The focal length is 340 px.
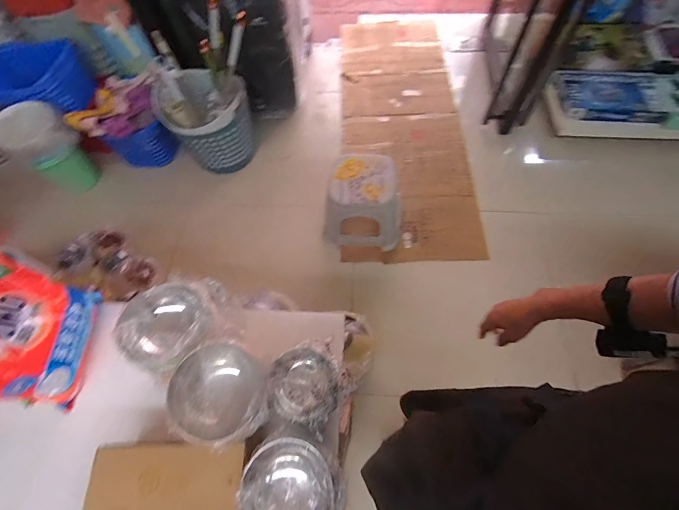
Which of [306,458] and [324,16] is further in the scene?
[324,16]

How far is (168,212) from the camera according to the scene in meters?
1.76

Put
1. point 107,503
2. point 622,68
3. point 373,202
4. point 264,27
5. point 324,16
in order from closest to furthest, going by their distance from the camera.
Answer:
point 107,503 < point 373,202 < point 264,27 < point 622,68 < point 324,16

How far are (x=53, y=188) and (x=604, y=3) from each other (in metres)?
2.99

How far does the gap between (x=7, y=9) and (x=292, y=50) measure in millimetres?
1289

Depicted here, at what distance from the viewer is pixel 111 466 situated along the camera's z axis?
0.59 m

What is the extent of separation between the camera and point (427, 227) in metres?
1.52

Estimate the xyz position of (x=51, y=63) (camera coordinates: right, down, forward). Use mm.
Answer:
(-1287, -853, 1510)

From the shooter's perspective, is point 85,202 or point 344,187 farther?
point 85,202

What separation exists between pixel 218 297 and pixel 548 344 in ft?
4.06

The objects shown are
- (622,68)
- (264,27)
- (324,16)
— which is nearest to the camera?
(264,27)

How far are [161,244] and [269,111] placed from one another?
88.8cm

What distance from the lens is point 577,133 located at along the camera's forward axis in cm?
162.4

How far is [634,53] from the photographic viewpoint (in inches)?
64.03

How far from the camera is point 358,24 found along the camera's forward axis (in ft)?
7.86

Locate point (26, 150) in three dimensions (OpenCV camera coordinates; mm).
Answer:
(-1345, -449, 1452)

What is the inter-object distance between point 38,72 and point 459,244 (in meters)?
2.02

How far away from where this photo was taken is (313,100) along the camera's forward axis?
5.949 feet

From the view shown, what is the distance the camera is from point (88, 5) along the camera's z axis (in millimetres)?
1314

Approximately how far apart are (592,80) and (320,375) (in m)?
1.90

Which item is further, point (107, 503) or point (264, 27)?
point (264, 27)

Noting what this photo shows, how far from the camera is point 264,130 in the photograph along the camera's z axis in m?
1.78

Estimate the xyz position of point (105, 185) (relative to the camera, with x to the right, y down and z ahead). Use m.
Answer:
(-1.164, -0.347, 1.681)
